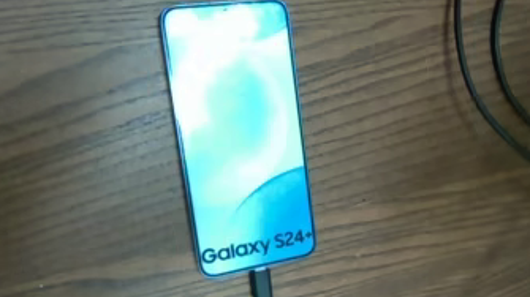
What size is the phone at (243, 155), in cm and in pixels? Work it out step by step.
Physical size ≈ 15.8 cm
Endpoints: (222, 3), (260, 267)
Size in the image = √((260 − 222)² + (267 − 3)²) = 267 px
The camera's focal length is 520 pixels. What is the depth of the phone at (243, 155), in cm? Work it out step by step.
Distance from the camera = focal length × physical size ÷ size in the image = 520 × 15.8 ÷ 267 = 30.8 cm
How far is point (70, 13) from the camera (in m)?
0.276
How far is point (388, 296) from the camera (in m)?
0.358
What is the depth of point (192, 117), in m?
0.295
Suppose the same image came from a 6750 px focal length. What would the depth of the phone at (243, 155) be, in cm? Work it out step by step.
Distance from the camera = focal length × physical size ÷ size in the image = 6750 × 15.8 ÷ 267 = 399.4 cm
